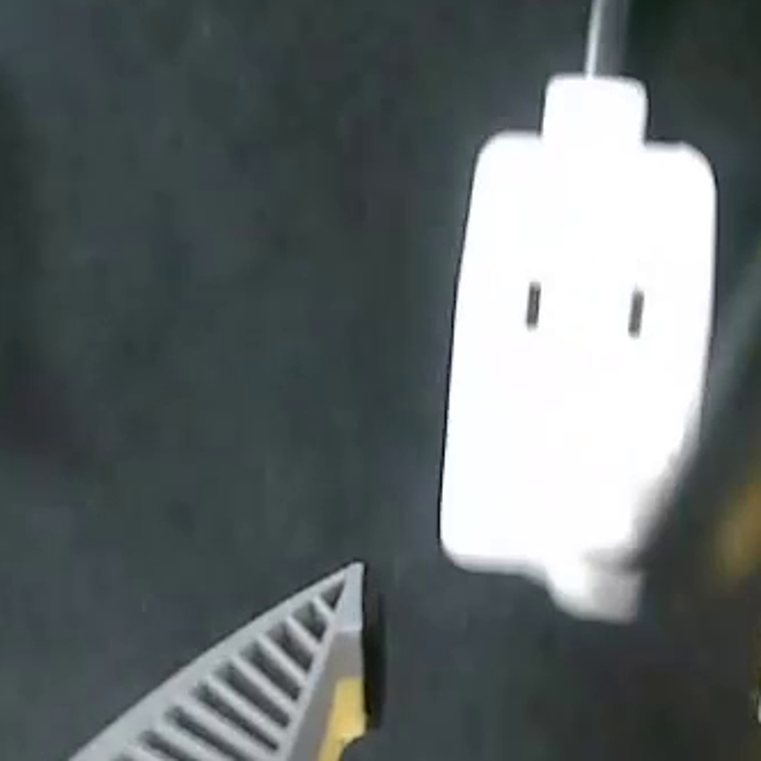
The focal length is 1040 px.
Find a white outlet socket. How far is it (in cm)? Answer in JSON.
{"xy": [581, 344], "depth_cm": 12.0}
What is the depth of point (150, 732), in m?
0.097
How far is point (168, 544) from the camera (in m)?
0.148
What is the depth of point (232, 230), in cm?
13.8
